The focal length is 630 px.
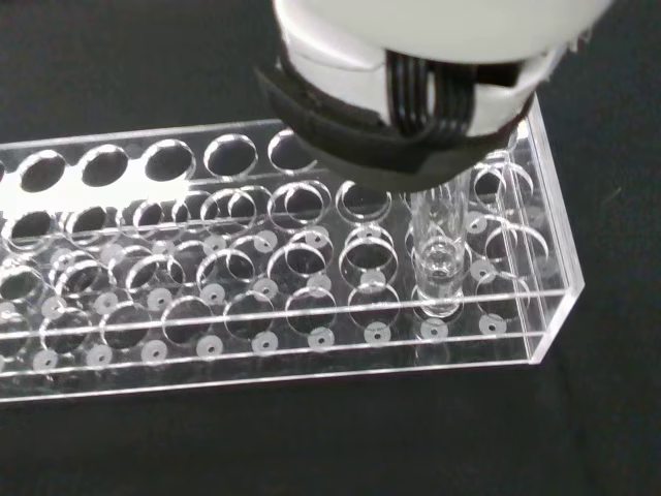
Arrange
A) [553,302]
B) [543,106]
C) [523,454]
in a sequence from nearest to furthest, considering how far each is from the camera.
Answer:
[553,302]
[523,454]
[543,106]

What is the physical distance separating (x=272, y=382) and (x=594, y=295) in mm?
144

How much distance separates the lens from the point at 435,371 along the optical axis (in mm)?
265

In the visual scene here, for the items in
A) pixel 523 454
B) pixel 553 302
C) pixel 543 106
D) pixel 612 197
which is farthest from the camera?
pixel 543 106

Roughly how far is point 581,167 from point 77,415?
0.257m

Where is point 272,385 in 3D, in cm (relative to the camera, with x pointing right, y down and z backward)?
(-2.6, 5.8, -26.9)

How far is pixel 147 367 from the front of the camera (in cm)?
27.6

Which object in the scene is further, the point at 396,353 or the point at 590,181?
the point at 590,181

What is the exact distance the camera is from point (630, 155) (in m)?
0.308

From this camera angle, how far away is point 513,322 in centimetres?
25.9

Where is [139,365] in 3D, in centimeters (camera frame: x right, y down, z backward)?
(-8.3, 5.0, -27.2)

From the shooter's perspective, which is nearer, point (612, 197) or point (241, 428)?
point (241, 428)

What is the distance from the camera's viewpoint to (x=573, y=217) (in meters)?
0.295

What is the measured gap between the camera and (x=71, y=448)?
26.4cm

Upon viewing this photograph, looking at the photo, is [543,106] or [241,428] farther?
[543,106]

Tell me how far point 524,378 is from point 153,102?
0.243m

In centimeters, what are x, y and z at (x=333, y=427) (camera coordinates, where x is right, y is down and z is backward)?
(0.0, 7.3, -25.8)

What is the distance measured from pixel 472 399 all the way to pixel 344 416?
53 mm

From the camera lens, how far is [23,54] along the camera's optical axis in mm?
383

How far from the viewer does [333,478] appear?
0.248m

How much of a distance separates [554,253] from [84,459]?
0.661 ft

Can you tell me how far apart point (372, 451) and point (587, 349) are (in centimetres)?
9.8

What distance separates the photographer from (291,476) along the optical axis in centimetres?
25.0
